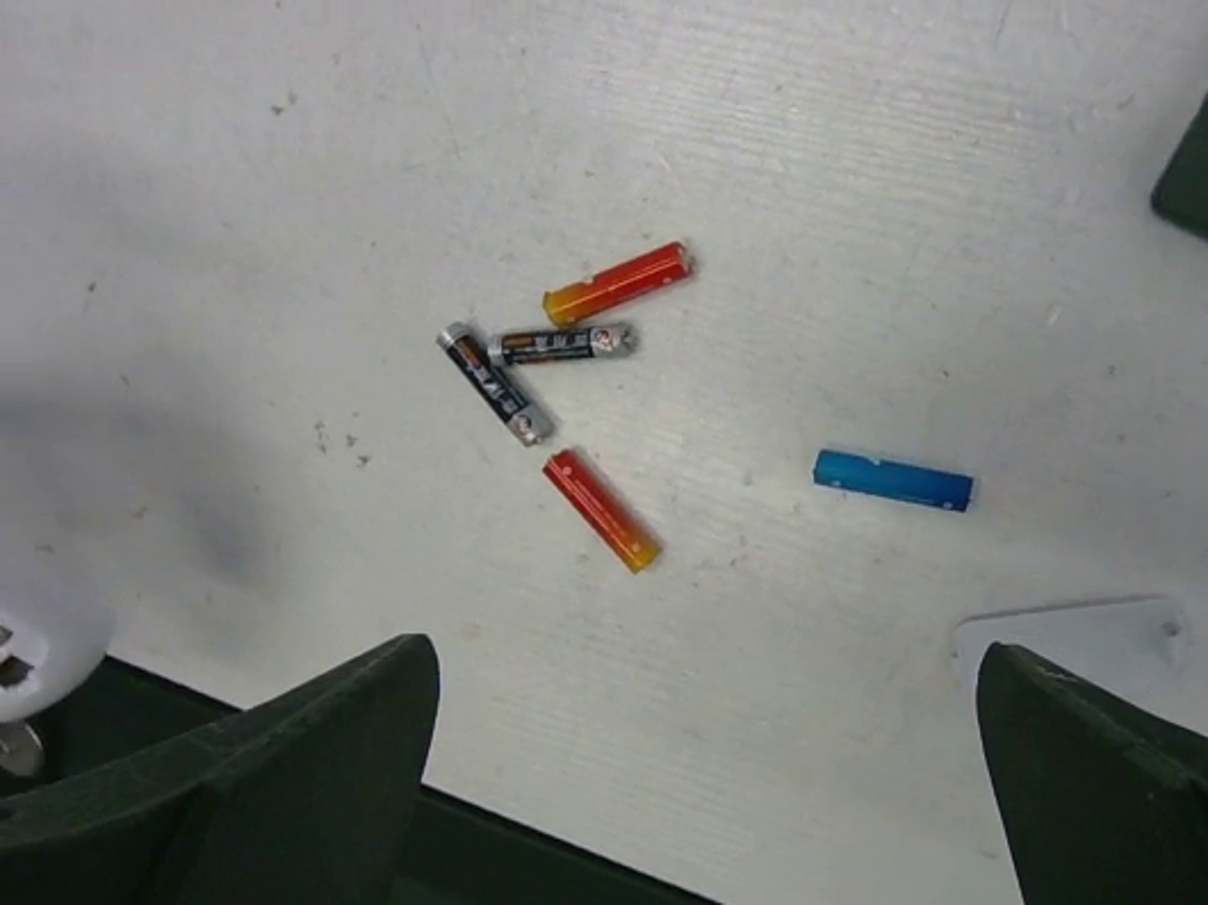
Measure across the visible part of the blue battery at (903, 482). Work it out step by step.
True size ~ 4.3 cm
Endpoints: (814, 465), (971, 495)
Size in the image = sqrt((971 - 814)**2 + (495 - 465)**2) = 160 px
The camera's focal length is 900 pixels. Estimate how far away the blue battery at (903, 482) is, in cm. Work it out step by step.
Depth = focal length * true size / size in the image = 900 * 4.3 / 160 = 24.2 cm
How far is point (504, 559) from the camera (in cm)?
29.4
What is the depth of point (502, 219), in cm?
26.1
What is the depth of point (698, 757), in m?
0.297
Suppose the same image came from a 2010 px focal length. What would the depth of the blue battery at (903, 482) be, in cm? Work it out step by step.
Depth = focal length * true size / size in the image = 2010 * 4.3 / 160 = 54.0 cm
